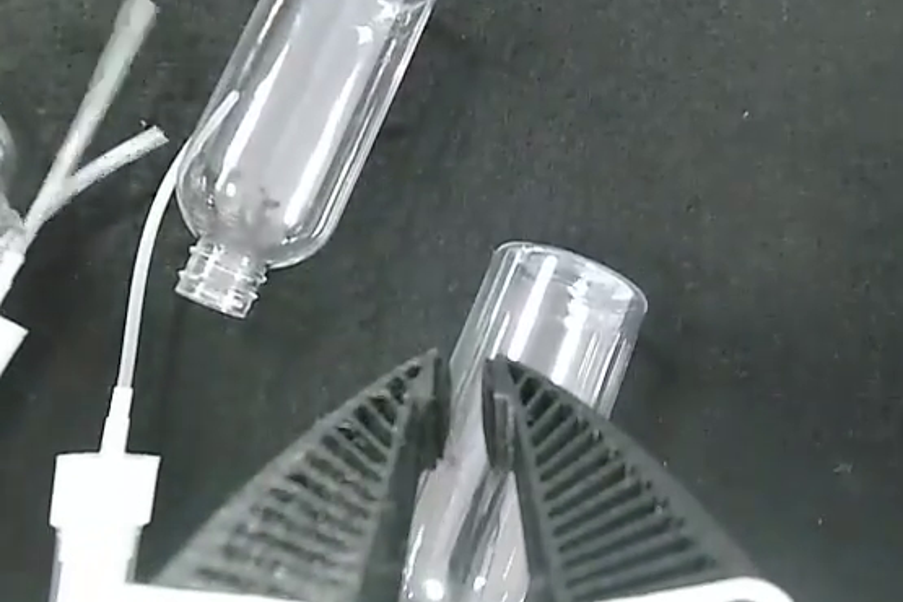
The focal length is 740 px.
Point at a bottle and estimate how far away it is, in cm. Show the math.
Location: (327, 43)
Endpoints: (222, 78), (372, 145)
Size in the image = sqrt((372 - 222)^2 + (145 - 78)^2) = 164 px
Actual size ≈ 4.4 cm
Distance from the camera = focal length * actual size / size in the image = 740 * 4.4 / 164 = 19.9 cm
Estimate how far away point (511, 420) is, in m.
0.119
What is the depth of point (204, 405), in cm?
19.7
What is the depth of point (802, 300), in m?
0.208
